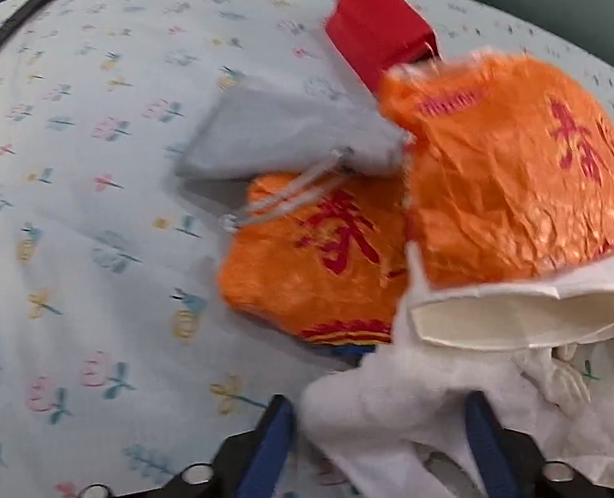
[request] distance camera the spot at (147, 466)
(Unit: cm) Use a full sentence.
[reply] Seen from the camera, the spot at (147, 466) lies at a depth of 11.1 cm.
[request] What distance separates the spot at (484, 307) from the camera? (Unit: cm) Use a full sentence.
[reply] From the viewpoint of this photo, the spot at (484, 307) is 8.9 cm away.
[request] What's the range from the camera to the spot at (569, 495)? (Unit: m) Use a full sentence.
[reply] Seen from the camera, the spot at (569, 495) lies at a depth of 0.052 m.
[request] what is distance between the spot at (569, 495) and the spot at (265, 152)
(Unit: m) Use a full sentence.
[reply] From the spot at (569, 495) to the spot at (265, 152) it is 0.153 m.
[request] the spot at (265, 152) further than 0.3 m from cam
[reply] No.
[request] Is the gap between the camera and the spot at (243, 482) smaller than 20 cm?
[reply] Yes.
